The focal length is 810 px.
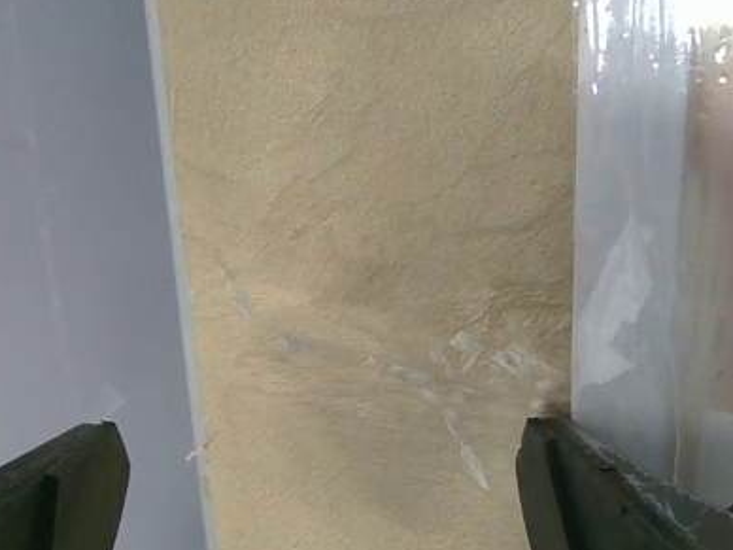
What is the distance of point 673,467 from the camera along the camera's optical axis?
134mm

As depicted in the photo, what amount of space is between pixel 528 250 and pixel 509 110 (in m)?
0.024

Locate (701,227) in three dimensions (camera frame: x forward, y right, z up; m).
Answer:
(0.121, 0.050, 0.007)

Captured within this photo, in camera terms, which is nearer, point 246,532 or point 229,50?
point 229,50

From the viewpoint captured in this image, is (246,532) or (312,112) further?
(246,532)

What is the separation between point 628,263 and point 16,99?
15.7cm

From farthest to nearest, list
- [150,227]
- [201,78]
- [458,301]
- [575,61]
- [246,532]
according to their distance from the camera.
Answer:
[150,227], [246,532], [201,78], [458,301], [575,61]

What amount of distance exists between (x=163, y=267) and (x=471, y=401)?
124mm

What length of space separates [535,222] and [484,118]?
0.019 meters

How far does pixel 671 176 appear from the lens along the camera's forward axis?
12.1 cm

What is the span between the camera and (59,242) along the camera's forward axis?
22.4cm

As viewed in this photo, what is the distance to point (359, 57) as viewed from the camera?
0.147 metres

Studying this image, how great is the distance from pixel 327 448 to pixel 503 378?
0.172 feet

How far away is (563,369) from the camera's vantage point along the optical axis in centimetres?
14.2

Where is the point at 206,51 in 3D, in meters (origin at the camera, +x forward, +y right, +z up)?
(0.168, -0.033, 0.046)

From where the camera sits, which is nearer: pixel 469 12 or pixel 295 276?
pixel 469 12

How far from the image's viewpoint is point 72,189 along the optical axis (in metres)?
0.222

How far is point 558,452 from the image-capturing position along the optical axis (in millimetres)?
137

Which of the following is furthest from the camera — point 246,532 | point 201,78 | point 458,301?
point 246,532

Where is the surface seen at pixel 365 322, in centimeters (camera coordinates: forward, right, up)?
(16.6, 0.0, -1.0)

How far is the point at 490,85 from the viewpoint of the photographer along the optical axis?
134mm

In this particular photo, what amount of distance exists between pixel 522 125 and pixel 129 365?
161 mm

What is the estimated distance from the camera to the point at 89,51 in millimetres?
216
